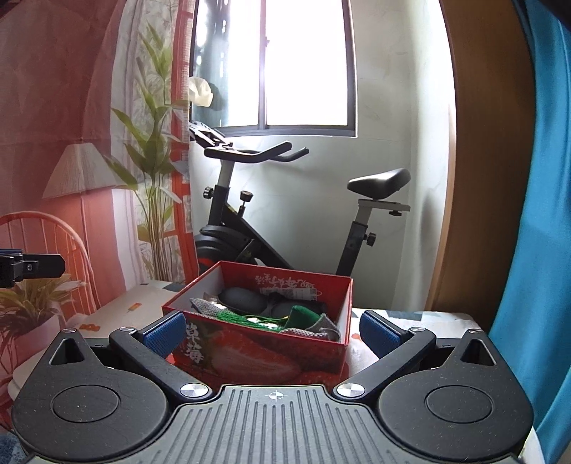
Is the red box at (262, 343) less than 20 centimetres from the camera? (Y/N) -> N
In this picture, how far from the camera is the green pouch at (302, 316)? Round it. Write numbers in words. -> Forty-five centimetres
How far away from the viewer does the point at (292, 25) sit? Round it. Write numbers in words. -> One hundred thirteen centimetres
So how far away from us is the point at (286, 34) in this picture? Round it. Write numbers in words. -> One hundred sixteen centimetres
